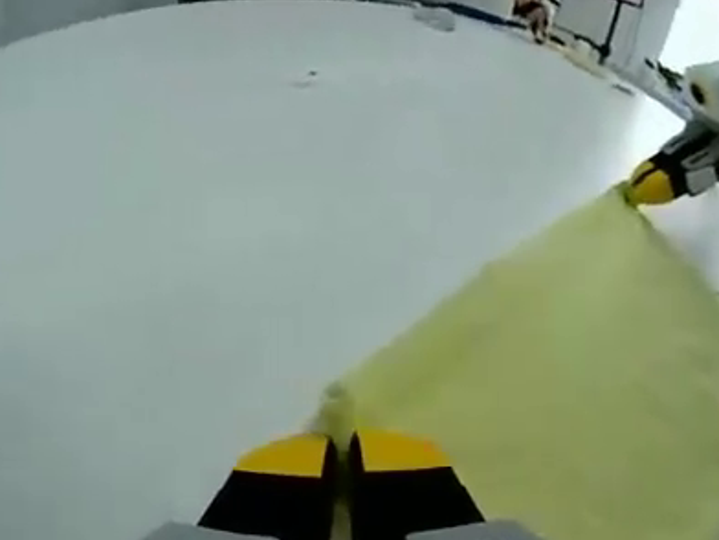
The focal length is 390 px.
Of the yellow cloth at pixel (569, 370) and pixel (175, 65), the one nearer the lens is the yellow cloth at pixel (569, 370).
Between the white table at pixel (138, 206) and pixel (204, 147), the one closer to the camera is the white table at pixel (138, 206).
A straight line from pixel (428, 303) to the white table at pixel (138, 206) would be 16 cm long.
